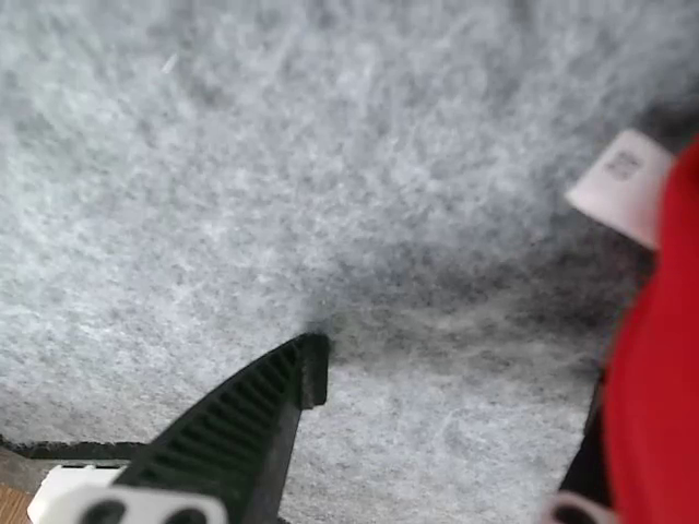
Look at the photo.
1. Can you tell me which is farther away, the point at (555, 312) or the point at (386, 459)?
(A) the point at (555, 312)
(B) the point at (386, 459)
B
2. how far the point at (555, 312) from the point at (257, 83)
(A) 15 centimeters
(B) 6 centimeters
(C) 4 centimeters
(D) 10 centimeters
B
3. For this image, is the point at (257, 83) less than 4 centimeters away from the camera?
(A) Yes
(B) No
B
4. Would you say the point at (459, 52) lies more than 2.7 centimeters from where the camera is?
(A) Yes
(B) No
A
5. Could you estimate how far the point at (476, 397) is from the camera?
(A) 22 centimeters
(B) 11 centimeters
B
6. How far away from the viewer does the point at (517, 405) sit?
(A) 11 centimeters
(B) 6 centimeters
A
